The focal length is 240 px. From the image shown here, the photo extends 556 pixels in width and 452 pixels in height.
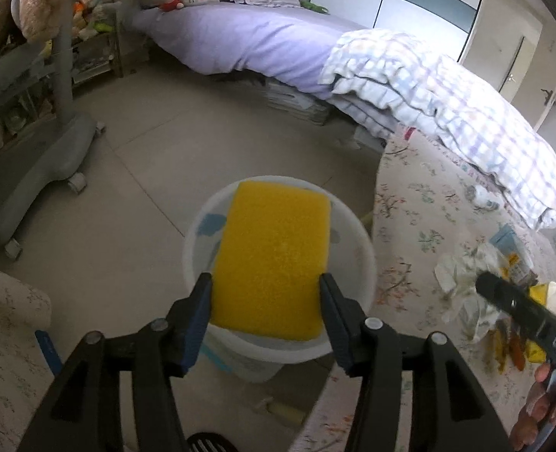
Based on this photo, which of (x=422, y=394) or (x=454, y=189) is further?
(x=454, y=189)

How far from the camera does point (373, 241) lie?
0.251m

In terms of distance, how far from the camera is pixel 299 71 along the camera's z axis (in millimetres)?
552

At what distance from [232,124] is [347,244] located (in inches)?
27.97

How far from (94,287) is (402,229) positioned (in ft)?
1.960

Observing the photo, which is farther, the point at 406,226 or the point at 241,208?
the point at 406,226

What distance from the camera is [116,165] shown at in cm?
59.9

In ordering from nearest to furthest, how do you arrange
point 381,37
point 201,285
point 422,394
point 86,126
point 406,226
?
point 422,394
point 201,285
point 406,226
point 381,37
point 86,126

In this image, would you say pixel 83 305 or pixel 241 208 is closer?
pixel 241 208

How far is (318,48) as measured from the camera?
48.9 centimetres

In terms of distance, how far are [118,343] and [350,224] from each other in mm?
231

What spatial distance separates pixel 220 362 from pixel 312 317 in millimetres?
268

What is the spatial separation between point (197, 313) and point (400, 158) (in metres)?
0.350

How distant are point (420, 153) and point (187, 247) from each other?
0.375 m

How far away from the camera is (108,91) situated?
84.6 centimetres

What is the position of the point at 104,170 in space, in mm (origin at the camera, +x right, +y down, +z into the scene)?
(-541, -174, 581)

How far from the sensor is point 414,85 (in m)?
0.355

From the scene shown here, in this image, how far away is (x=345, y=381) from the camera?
161mm

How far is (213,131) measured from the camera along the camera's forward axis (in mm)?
754

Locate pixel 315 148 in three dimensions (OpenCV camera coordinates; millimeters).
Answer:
(134, -275, 802)

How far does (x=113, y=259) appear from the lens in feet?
1.490

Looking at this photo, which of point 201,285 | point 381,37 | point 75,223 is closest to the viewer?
point 201,285

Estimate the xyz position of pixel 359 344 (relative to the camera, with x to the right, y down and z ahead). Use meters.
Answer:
(0.028, 0.040, 0.070)
